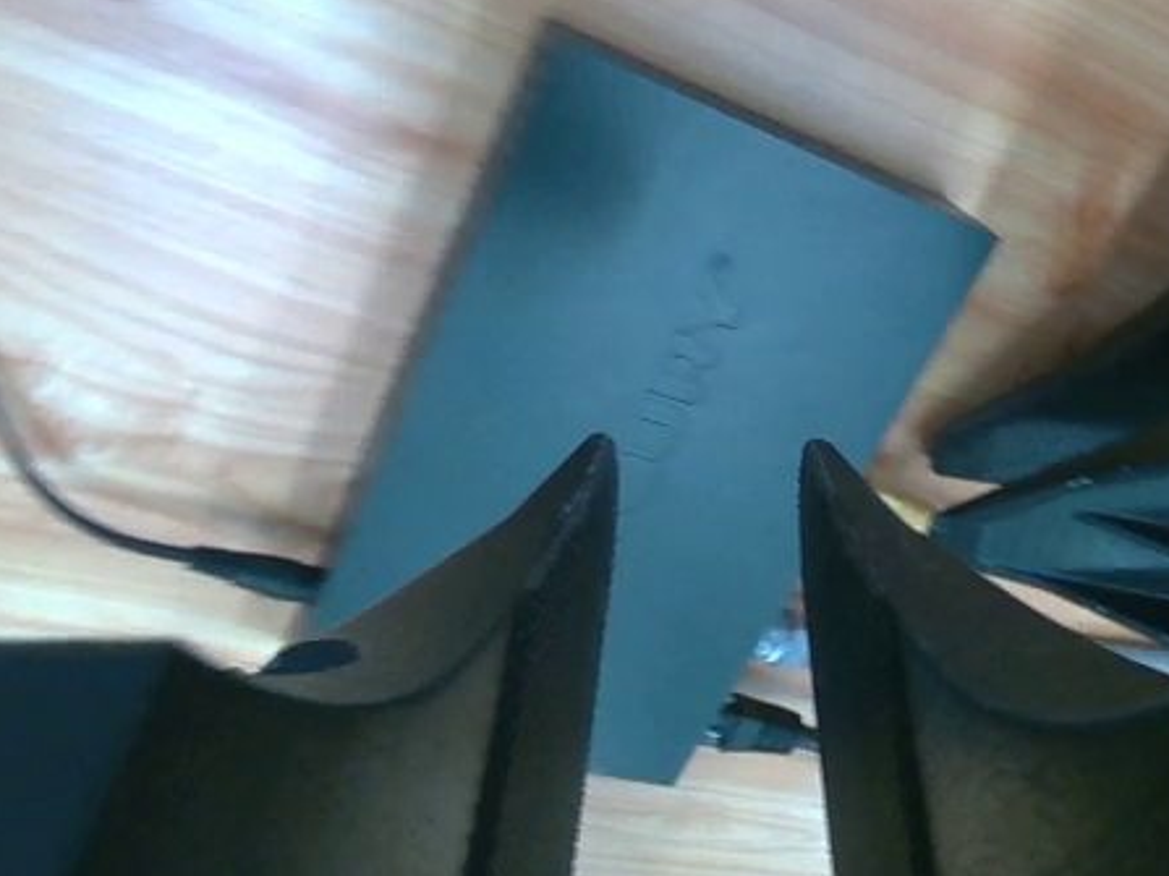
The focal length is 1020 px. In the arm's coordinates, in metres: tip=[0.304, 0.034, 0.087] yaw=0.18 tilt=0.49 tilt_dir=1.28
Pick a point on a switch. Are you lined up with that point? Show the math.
Switch: pixel (670, 343)
Where the gripper would land: (642, 318)
Error right in the picture ≈ 0.006 m
Error up in the picture ≈ -0.006 m
Picture right, in the arm's axes = (cos(yaw), sin(yaw)) = (cos(0.18), sin(0.18)) = (0.984, 0.179)
Picture up, in the arm's axes = (-sin(yaw), cos(yaw)) = (-0.179, 0.984)
Move = error right × picture right + error up × picture up = 0.006 × (0.984, 0.179) + (-0.006) × (-0.179, 0.984) = (0.007, -0.005) m
Goal = tip + move = (0.304, 0.034) + (0.007, -0.005) = (0.311, 0.029) m
Length of the move = √(0.007² + (-0.005)²) = 0.009 m
Lined up (within 0.02 m)? 0.009 < 0.02, so yes
